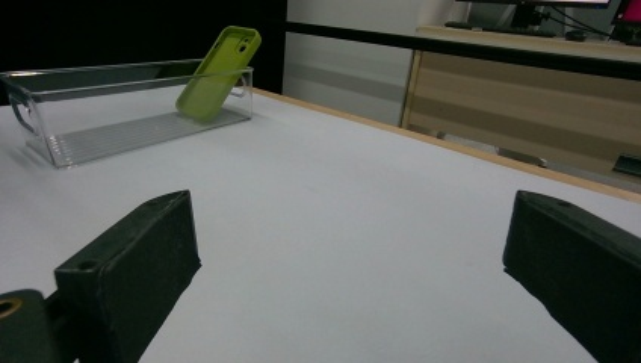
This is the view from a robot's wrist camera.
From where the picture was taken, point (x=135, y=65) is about 42.0 centimetres away.
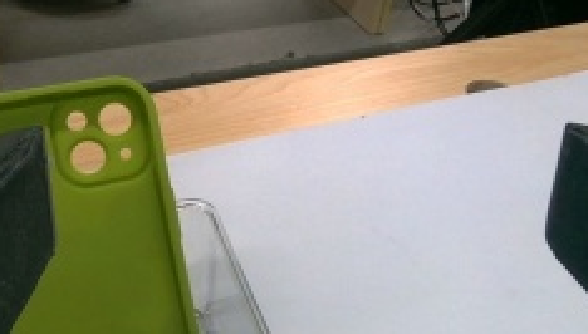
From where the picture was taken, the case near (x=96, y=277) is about 20.1 centimetres away.
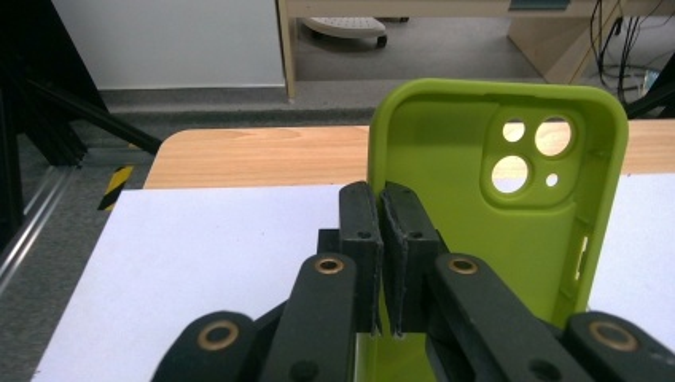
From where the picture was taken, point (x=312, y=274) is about 6.8 centimetres away.
